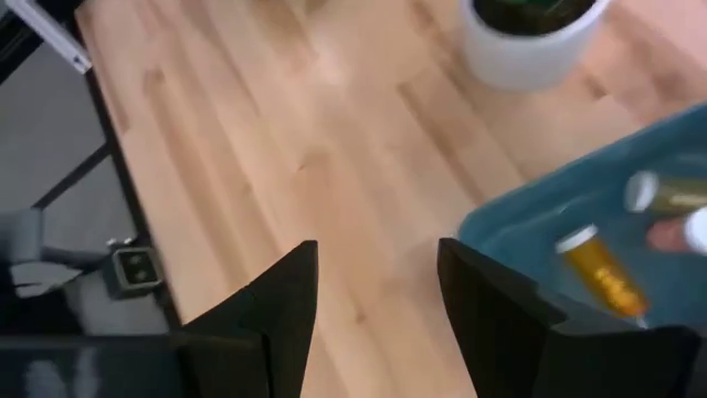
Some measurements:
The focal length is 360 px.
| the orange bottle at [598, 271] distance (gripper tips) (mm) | 216 |
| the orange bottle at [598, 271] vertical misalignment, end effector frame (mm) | down: 81 |
